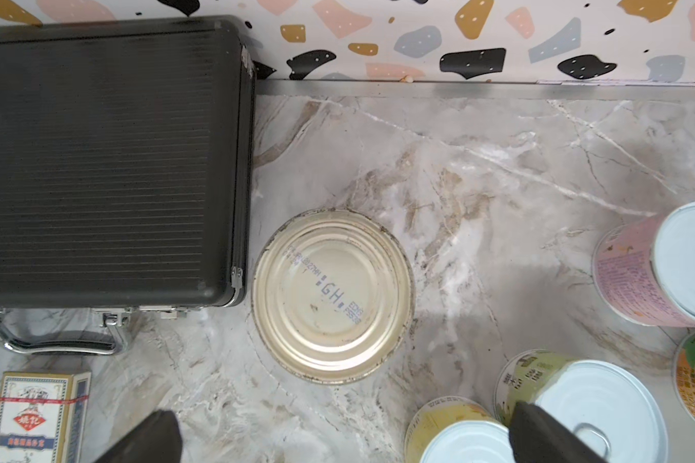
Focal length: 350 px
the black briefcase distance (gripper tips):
27.9 cm
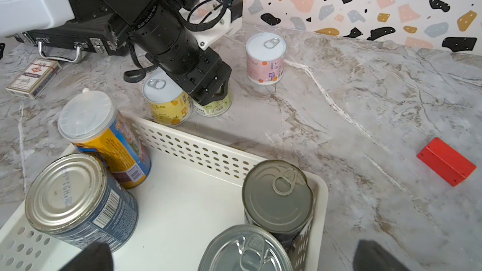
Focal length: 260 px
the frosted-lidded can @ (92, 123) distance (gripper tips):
26.0 cm
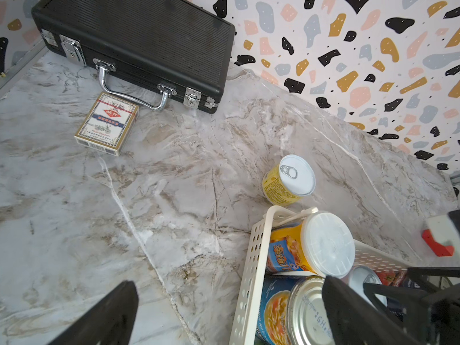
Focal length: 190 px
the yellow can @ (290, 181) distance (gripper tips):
26.0 cm
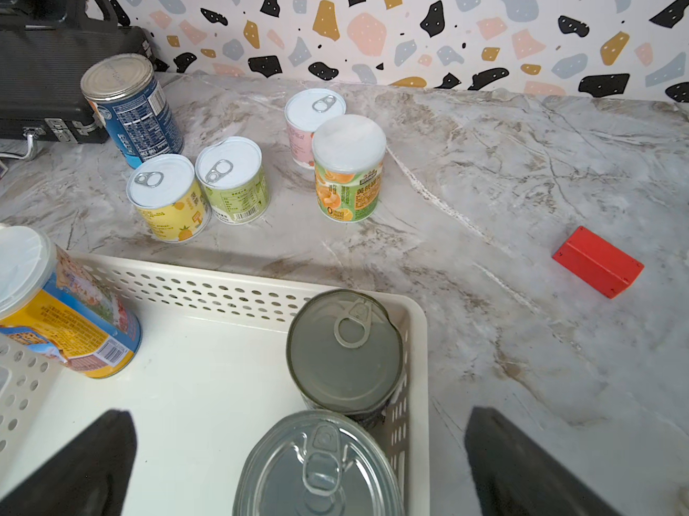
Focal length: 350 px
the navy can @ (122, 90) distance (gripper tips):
41.9 cm
